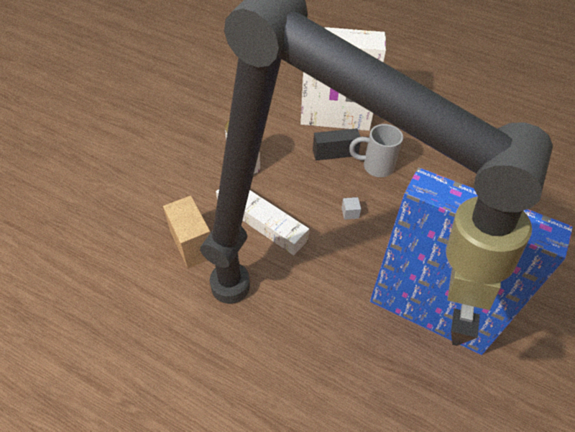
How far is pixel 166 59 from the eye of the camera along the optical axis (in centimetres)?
127.9

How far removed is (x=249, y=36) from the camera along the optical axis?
0.41 m

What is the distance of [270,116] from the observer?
1.15 metres

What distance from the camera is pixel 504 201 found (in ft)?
1.35

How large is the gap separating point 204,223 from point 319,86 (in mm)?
408

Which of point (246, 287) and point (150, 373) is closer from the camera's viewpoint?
point (150, 373)

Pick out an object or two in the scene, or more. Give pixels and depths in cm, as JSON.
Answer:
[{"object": "cube", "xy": [351, 208], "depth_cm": 94.7}, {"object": "mug", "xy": [378, 153], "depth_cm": 98.8}]

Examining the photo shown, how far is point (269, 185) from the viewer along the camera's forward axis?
1.02 meters

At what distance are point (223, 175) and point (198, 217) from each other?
28.0cm

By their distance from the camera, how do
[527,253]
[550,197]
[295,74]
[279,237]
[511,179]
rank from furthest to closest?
[295,74] > [550,197] > [279,237] > [527,253] > [511,179]

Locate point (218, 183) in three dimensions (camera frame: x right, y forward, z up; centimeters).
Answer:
(-14.5, 101.8, 6.7)

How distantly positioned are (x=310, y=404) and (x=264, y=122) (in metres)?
0.46

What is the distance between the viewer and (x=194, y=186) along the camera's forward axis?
1.01 metres

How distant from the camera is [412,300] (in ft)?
2.59

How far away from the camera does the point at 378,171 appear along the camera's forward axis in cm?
102.4

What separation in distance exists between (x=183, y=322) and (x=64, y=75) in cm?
77.1

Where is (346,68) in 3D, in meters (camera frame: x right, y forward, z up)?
(0.049, 0.402, 0.122)

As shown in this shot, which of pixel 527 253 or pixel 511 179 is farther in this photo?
pixel 527 253
